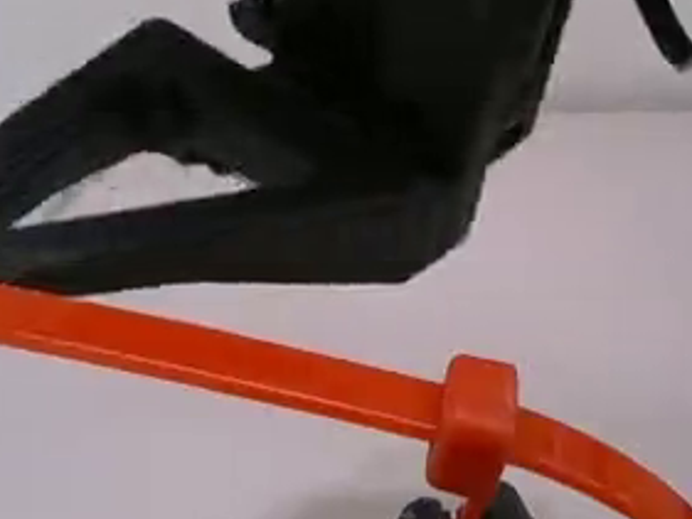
Q: Quick one: how much further out is point (45, 75) than point (104, 114)?
Options: 13.7 inches | 27.2 inches
A: 27.2 inches
Q: Point (316, 234) and point (193, 20): how much farther off is the second one?
Options: 53.8 inches | 32.3 inches
A: 32.3 inches
Q: What's the straight distance from point (523, 62) over to point (104, 114)?
Options: 2.7 inches | 1.7 inches
A: 2.7 inches
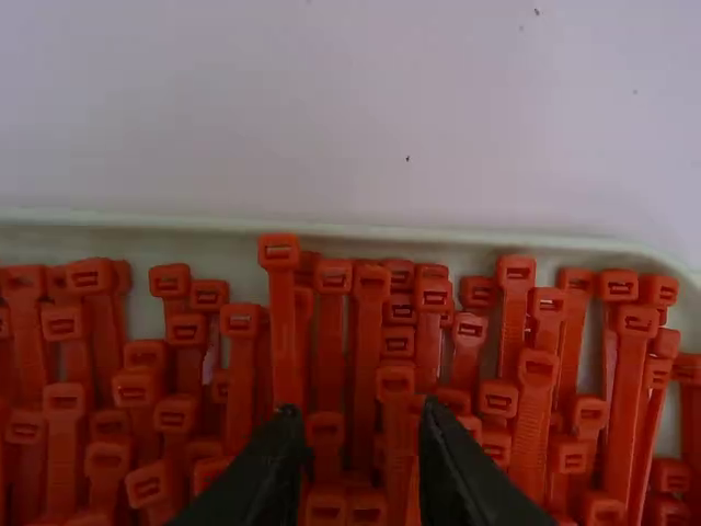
Q: Point (412, 436) and point (422, 73): how much farther off is the second one?
Options: 0.4 inches | 0.6 inches | 1.0 inches
A: 1.0 inches
Q: What's the straight distance from point (592, 75) over to point (205, 147)?
Options: 4.8 inches | 10.1 inches
A: 4.8 inches
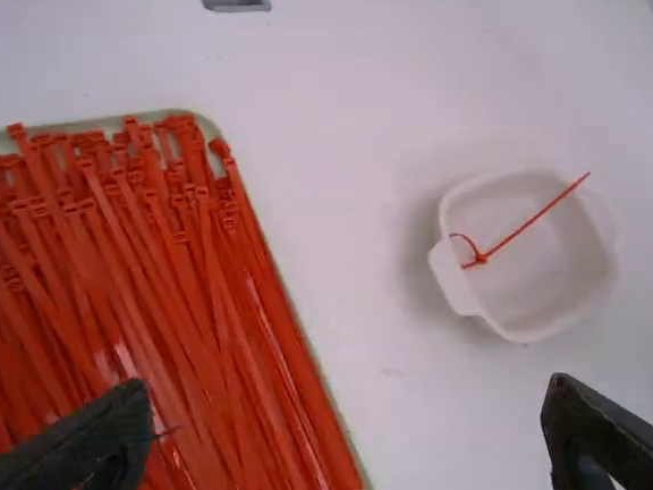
Q: Point (380, 264) and point (649, 255): how much farther off is the second one?
Options: 3.6 inches | 5.4 inches
A: 5.4 inches
Q: What's the straight distance from point (541, 455) over to point (433, 241)?
Options: 7.8 inches | 16.8 inches | 3.6 inches | 1.7 inches
A: 7.8 inches
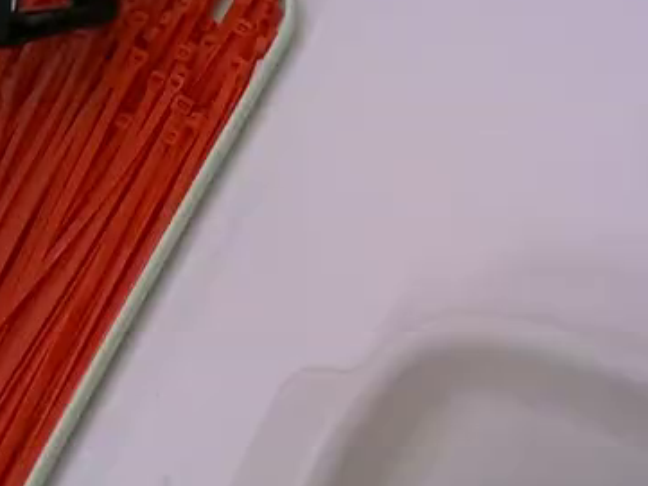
Q: Point (349, 393) and point (121, 103): how much farther off is the second one?
Options: 7.2 inches | 15.8 inches | 4.8 inches | 10.6 inches
A: 4.8 inches
Q: What's the straight distance from point (246, 190) over to point (381, 106)?
Options: 2.9 inches | 7.6 inches | 4.7 inches | 12.3 inches
A: 2.9 inches
